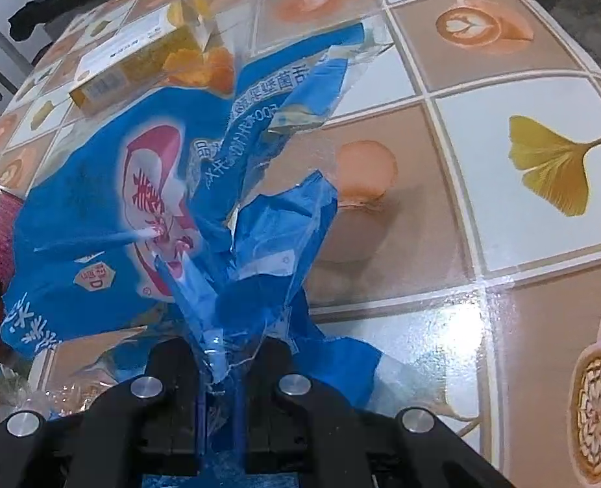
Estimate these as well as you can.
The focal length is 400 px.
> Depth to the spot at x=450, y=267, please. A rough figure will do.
~14 cm
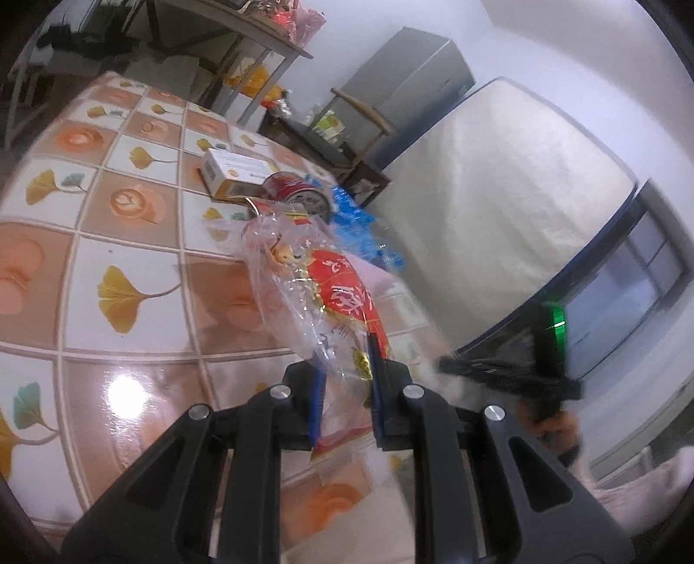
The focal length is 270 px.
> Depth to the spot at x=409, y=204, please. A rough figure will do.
~187 cm
